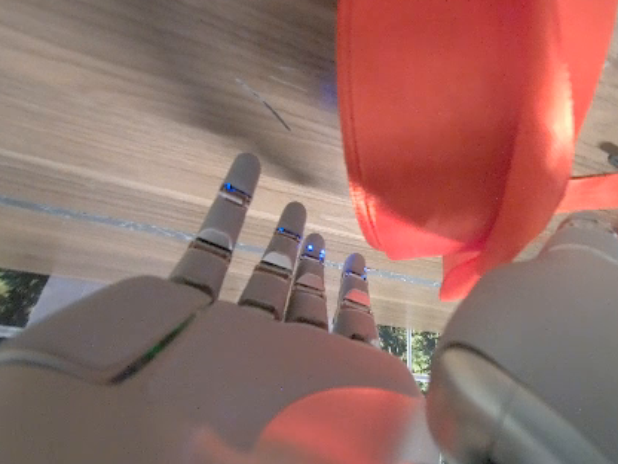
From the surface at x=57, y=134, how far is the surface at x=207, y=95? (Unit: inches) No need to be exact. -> ~4 inches
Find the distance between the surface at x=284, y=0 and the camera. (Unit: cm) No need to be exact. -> It's roughly 13 centimeters from the lens.
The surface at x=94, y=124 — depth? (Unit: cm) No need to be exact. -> The camera is 22 centimeters from the surface at x=94, y=124.
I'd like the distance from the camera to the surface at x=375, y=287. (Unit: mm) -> The camera is 432 millimeters from the surface at x=375, y=287.
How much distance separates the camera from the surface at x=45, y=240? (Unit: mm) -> It's 412 millimeters away.
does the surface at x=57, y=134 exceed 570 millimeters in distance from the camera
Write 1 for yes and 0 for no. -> 0
